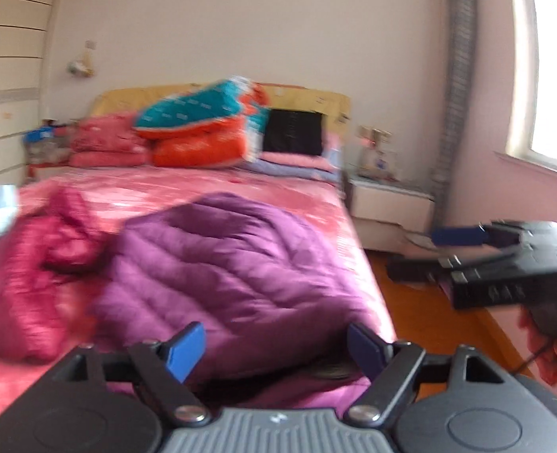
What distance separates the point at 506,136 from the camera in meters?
1.119

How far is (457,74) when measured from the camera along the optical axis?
1.382 meters

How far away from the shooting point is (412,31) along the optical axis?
157.7 centimetres

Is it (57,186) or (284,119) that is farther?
(284,119)

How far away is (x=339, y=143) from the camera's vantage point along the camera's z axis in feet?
5.358

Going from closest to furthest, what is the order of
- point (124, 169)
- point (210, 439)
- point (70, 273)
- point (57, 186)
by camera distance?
point (210, 439) → point (70, 273) → point (57, 186) → point (124, 169)

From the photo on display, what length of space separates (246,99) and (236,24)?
2.580 ft

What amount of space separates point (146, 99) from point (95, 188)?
1.067m

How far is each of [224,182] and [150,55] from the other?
4.512 ft

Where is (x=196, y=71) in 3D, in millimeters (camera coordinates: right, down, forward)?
(-557, -1095, 1820)

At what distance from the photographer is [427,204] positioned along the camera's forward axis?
1576mm

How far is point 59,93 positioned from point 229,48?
5.125 feet

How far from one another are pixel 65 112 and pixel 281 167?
79.02 inches

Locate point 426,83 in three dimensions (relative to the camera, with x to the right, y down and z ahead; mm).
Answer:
(1010, -1018, 1700)

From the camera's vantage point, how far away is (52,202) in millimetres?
428

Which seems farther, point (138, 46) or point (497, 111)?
point (138, 46)

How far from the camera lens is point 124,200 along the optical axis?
3.061 feet

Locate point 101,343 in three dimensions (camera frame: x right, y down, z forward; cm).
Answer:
(-23.0, 14.5, 31.3)

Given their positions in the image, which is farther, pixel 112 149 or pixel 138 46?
pixel 138 46

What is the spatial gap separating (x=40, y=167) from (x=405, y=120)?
2.752 m

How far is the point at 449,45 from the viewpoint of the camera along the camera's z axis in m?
1.456

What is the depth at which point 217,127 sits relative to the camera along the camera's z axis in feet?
4.523

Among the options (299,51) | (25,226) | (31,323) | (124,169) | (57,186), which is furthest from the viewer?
(299,51)
